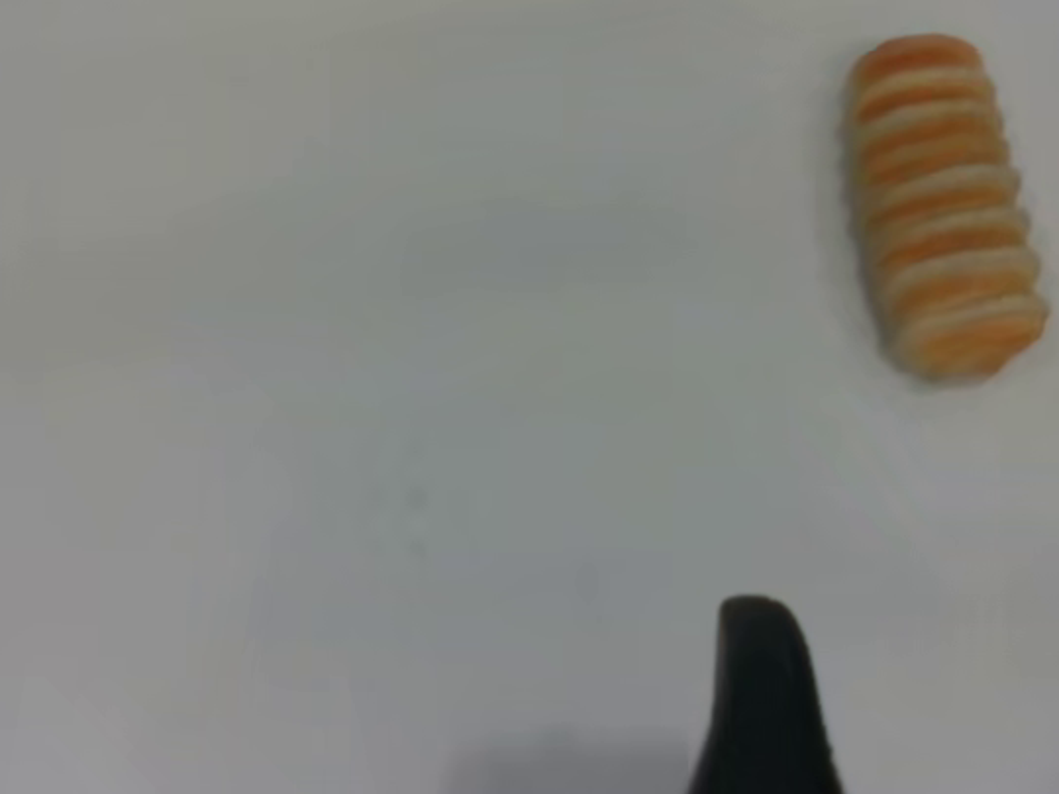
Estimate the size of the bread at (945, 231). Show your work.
True size: about 14.8 cm
Edges: (904, 37), (976, 375)
Size in pixels = sqrt((976 - 904)^2 + (375 - 37)^2) = 346 px
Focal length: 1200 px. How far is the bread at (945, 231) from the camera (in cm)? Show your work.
Depth = focal length * true size / size in pixels = 1200 * 14.8 / 346 = 51.3 cm
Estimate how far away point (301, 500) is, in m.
0.50
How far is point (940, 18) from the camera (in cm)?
54.3
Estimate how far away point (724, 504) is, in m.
0.49
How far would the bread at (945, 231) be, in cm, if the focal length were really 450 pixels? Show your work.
Depth = focal length * true size / size in pixels = 450 * 14.8 / 346 = 19.2 cm
